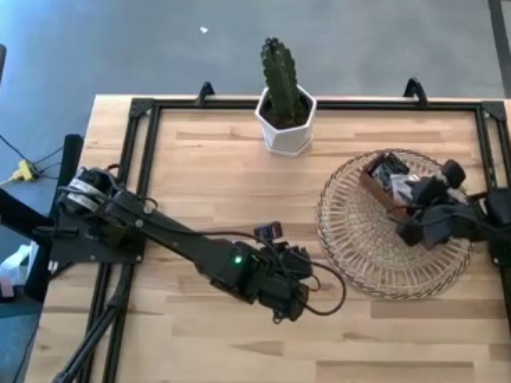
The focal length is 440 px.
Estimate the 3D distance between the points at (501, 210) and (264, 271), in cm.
41.7
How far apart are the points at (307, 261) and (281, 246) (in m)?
0.088
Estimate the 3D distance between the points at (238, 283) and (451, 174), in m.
0.471
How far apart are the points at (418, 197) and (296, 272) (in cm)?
26.4
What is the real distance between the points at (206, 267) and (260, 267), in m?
0.092
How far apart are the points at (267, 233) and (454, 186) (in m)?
0.388
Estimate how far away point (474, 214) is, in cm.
77.1
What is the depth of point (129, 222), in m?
0.640
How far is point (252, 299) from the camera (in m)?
0.699
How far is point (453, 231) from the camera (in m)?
0.740
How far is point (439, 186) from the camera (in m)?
0.833
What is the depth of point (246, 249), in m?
0.704
